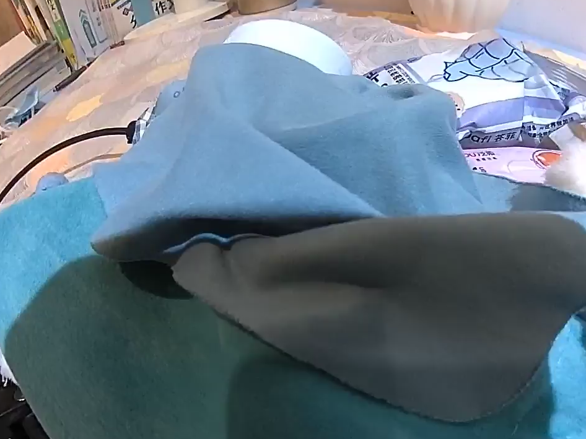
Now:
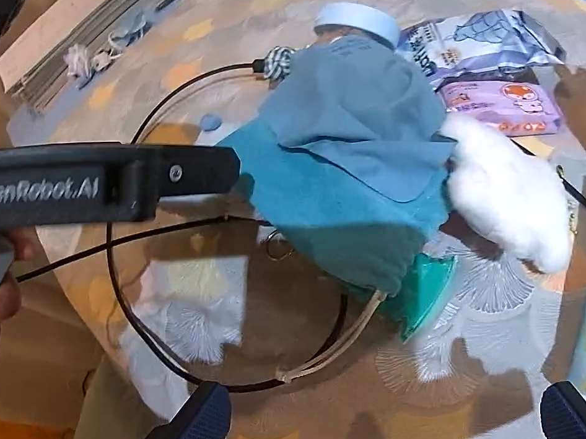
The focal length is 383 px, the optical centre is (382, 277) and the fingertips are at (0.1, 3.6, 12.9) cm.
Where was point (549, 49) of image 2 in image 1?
out of view
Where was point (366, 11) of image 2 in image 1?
[304, 33]
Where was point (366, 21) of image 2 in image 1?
[303, 48]
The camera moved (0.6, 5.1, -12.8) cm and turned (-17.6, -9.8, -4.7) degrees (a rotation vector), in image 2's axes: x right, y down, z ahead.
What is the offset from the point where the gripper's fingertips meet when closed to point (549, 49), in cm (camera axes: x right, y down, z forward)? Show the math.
Same point in image 1: out of view, so can't triangulate
Depth ≈ 22.4 cm
Right of the camera ≈ 12.2 cm
Down from the camera ≈ -16.6 cm
From the fingertips = (right, down, depth) - fingertips = (12.2, -16.6, 22.4) - (0.1, 3.6, 12.9) = (12.1, -20.2, 9.5) cm
Between the fingers? no
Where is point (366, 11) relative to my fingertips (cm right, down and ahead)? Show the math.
Same point in image 1: (304, 33)
Lens distortion: too large to triangulate
Depth ≈ 22.7 cm
Right of the camera ≈ -1.1 cm
Down from the camera ≈ -19.2 cm
From the fingertips = (right, down, depth) - fingertips = (-1.1, -19.2, 22.7) - (0.1, 3.6, 12.9) = (-1.2, -22.8, 9.8) cm
Between the fingers? no
